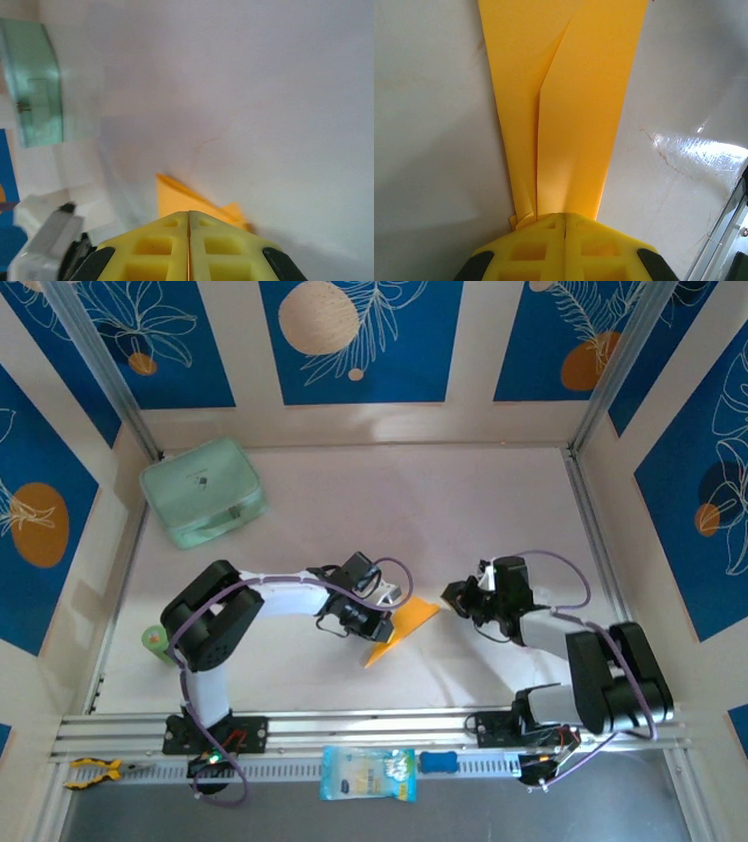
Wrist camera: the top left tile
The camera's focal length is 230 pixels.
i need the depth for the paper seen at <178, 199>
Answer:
15.8 centimetres.
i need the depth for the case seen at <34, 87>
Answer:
46.1 centimetres.
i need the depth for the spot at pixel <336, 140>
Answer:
7.5 centimetres.
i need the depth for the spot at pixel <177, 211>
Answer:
16.4 centimetres.
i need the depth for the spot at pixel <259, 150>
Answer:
10.1 centimetres.
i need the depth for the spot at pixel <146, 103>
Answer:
18.0 centimetres.
